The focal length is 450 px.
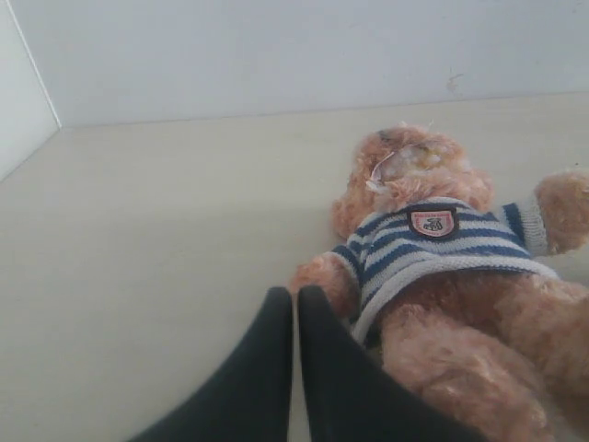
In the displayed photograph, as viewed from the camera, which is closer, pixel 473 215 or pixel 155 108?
pixel 473 215

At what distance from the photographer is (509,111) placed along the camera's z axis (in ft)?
1.98

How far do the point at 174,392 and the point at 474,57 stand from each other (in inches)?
21.29

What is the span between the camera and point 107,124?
69.5 centimetres

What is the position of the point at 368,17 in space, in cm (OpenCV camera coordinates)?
(9.6, -23.2, 57.6)

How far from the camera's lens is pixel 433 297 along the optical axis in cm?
26.2

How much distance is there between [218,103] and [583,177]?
49.1 cm

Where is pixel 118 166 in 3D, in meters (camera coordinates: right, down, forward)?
(-0.223, -0.044, 0.582)

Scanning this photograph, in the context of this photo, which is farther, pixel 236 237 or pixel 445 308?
pixel 236 237

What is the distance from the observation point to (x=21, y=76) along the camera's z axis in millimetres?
617

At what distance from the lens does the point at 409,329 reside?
246 millimetres

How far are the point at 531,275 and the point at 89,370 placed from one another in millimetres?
298

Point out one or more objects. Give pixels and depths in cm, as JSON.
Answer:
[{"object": "side wall", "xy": [23, 102], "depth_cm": 62.1}]

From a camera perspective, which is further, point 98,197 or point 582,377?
point 98,197

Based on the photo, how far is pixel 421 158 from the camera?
36.0 centimetres

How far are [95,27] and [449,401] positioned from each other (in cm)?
60.8

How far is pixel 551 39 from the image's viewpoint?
0.58 m

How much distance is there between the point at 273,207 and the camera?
18.66 inches
